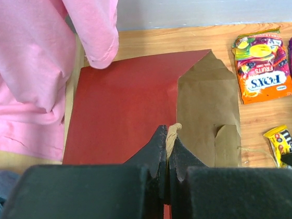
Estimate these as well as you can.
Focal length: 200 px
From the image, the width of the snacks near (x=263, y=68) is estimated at 126 millimetres.
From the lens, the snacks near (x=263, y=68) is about 482 millimetres away.
